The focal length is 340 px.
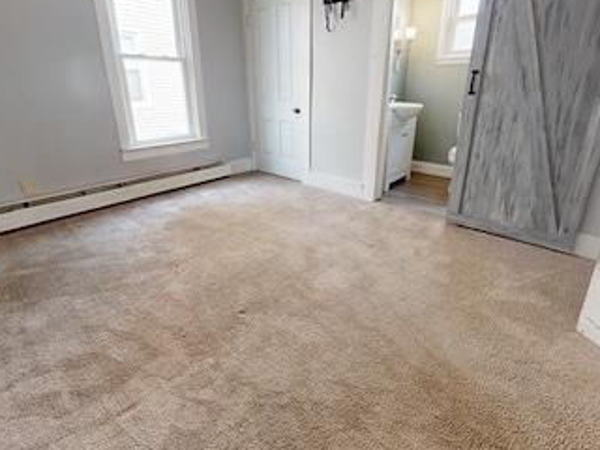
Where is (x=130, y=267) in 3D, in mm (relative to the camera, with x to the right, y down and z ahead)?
(-994, 217, 2039)

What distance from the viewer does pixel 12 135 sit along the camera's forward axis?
2.37 metres

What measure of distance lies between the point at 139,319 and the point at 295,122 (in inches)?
95.5

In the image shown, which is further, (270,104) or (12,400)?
(270,104)

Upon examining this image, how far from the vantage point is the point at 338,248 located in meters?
2.23

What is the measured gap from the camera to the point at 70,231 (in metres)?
2.50

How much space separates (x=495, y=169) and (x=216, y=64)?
275cm

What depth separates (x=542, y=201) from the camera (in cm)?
215

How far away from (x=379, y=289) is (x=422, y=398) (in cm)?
64

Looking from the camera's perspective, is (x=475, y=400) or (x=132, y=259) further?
(x=132, y=259)

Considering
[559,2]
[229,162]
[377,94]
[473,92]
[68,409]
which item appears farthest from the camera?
[229,162]

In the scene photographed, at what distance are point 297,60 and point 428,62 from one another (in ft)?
5.28

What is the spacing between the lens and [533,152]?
210cm

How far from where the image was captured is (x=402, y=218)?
2.69 meters

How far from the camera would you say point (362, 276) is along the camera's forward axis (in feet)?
6.34

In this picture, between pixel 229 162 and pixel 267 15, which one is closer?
pixel 267 15

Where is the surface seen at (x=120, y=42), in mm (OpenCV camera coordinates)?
(-1503, -1571, 2693)

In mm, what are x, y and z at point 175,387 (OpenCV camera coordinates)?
(-445, 562, 1296)

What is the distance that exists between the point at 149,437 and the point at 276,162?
3.00 metres

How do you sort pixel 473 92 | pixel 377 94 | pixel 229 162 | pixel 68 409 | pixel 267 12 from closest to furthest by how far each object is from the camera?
pixel 68 409 < pixel 473 92 < pixel 377 94 < pixel 267 12 < pixel 229 162

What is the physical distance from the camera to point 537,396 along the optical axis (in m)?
1.23

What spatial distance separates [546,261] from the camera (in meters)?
2.06

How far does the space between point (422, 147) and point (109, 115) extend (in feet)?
10.9
